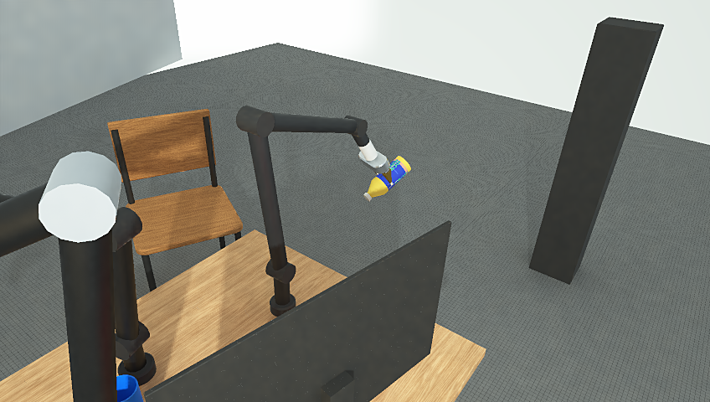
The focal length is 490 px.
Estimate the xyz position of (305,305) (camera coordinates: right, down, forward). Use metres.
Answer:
(-0.073, 0.152, 0.708)

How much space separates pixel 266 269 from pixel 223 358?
66.3 centimetres

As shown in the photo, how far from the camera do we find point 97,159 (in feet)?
1.753

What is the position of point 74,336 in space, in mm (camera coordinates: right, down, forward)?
(-339, 163, 587)

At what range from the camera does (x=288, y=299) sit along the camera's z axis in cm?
134.3

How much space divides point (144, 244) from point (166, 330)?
0.777m

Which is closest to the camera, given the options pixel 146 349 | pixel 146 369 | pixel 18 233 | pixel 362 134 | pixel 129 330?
pixel 18 233

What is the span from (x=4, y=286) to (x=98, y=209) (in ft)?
7.954

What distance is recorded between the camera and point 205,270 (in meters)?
1.511

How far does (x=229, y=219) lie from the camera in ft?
7.016

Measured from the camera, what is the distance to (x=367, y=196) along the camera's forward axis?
163.5 cm

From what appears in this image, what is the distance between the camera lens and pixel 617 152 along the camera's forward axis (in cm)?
221.7

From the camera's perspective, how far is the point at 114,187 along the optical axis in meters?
0.524

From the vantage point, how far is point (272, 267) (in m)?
1.283

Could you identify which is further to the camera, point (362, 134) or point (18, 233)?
point (362, 134)

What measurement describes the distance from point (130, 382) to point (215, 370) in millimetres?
543

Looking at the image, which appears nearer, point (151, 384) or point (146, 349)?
point (151, 384)

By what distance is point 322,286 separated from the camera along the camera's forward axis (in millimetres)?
1464

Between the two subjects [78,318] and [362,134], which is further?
[362,134]

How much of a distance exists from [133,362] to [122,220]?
1.313 feet

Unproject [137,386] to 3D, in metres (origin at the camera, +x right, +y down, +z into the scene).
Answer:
(-0.455, 0.388, 1.019)

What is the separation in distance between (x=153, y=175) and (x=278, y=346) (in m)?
1.747

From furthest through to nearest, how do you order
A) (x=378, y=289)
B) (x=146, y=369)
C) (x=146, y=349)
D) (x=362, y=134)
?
1. (x=362, y=134)
2. (x=146, y=349)
3. (x=146, y=369)
4. (x=378, y=289)
